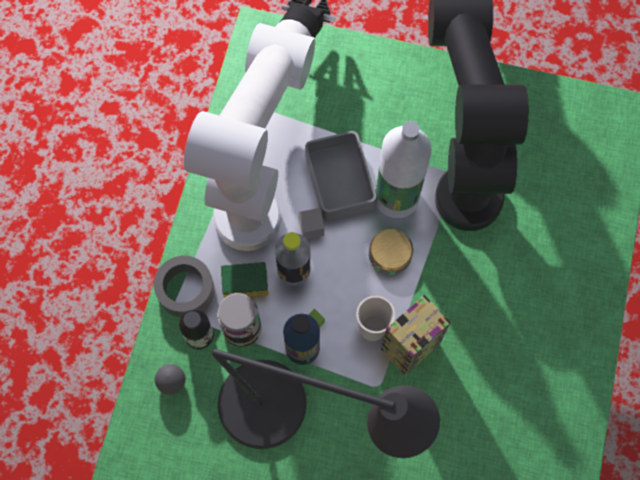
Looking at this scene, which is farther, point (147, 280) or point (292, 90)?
point (147, 280)

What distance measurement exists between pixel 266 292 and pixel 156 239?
984 millimetres

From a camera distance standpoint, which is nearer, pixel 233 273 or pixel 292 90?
pixel 233 273

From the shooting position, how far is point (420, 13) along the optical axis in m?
3.036

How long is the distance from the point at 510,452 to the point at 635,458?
0.940 m

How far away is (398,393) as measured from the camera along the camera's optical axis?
4.631ft

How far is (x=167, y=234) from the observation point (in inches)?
110.00

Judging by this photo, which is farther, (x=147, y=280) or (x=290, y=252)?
(x=147, y=280)

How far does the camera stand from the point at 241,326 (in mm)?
1752

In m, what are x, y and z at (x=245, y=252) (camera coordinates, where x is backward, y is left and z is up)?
(-1.929, 0.145, -0.024)

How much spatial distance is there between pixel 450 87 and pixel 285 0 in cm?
114.9

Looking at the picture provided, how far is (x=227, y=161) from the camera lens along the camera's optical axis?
60.27 inches

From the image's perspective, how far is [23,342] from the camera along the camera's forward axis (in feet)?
8.822

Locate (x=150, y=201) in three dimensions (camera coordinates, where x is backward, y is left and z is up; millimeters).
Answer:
(-2827, 485, 110)

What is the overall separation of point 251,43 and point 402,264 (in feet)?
1.646

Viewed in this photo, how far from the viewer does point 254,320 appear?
176.3 centimetres

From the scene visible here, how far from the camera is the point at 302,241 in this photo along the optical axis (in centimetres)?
178.9
